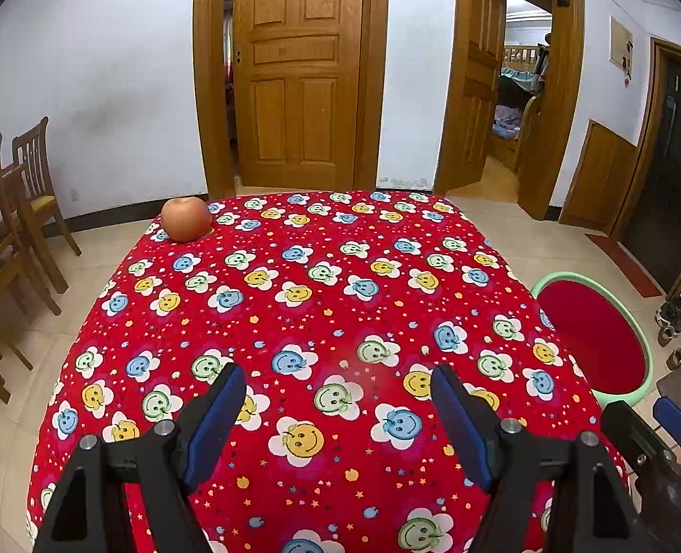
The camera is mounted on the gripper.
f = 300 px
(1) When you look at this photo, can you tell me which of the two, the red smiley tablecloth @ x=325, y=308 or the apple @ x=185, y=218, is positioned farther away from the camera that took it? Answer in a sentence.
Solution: Out of the red smiley tablecloth @ x=325, y=308 and the apple @ x=185, y=218, the one further from the camera is the apple.
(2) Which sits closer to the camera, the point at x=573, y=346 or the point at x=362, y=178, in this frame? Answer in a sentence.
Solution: Measured from the camera, the closer of the point at x=573, y=346 and the point at x=362, y=178 is the point at x=573, y=346.
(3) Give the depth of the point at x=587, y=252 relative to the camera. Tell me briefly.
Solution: The point at x=587, y=252 sits 153.8 cm from the camera.
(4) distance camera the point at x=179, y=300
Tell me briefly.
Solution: The depth at the point at x=179, y=300 is 29.0 cm.
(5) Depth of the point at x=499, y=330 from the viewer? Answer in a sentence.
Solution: The distance between the lens and the point at x=499, y=330 is 27.1 cm.
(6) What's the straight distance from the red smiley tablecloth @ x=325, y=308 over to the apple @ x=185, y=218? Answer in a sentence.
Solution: Measured point to point, the red smiley tablecloth @ x=325, y=308 and the apple @ x=185, y=218 are 24.2 cm apart.
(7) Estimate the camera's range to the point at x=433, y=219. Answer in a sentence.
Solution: The camera is separated from the point at x=433, y=219 by 45.6 cm.
